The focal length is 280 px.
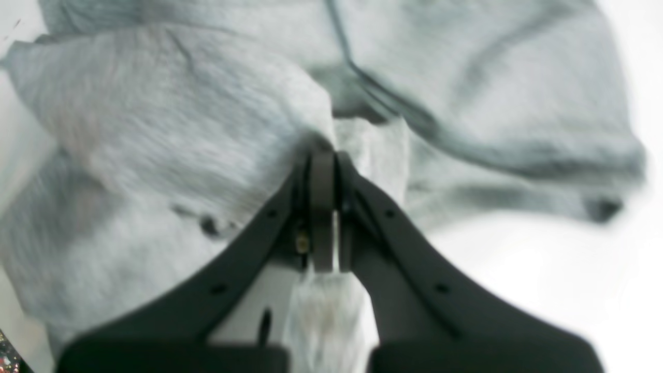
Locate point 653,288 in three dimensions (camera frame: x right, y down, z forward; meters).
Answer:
(0.248, 0.079, 0.214)

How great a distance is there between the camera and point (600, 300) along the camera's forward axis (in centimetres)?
21.2

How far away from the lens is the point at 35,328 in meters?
0.201

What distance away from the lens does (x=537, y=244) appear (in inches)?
7.94

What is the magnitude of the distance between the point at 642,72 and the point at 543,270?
18.4cm

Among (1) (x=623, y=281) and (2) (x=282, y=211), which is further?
(1) (x=623, y=281)

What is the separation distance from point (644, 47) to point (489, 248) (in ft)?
0.719

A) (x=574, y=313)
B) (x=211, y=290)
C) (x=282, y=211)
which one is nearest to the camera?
(x=211, y=290)

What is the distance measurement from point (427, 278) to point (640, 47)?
31.8cm

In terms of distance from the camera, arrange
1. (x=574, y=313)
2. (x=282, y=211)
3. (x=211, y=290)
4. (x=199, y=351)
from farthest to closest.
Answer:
(x=574, y=313), (x=282, y=211), (x=211, y=290), (x=199, y=351)

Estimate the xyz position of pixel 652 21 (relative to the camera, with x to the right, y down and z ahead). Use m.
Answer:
(0.269, -0.139, 0.231)

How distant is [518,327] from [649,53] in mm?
320

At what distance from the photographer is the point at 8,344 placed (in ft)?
0.654

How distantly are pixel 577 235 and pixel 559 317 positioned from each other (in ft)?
0.207

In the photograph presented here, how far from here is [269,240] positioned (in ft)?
0.240

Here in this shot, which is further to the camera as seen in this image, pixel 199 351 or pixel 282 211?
pixel 282 211

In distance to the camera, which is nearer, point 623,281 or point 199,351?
point 199,351

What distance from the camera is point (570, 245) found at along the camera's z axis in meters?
0.213

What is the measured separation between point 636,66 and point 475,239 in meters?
0.204

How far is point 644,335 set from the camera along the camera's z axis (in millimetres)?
211

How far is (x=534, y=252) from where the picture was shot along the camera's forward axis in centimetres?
20.2

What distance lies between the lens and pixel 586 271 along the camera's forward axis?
21.4 cm

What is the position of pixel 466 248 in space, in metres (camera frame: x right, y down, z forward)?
(0.093, 0.042, 0.195)
